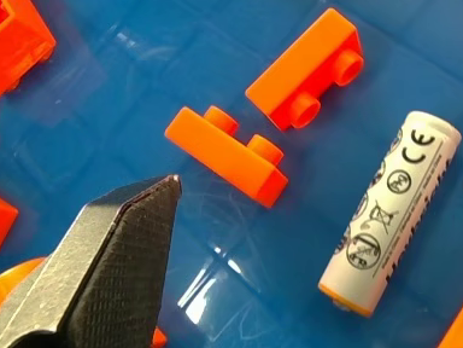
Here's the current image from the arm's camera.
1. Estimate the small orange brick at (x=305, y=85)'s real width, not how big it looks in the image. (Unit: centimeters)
1.6 cm
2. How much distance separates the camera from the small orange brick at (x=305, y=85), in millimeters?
126 mm
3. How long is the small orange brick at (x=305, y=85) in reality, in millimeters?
33 mm
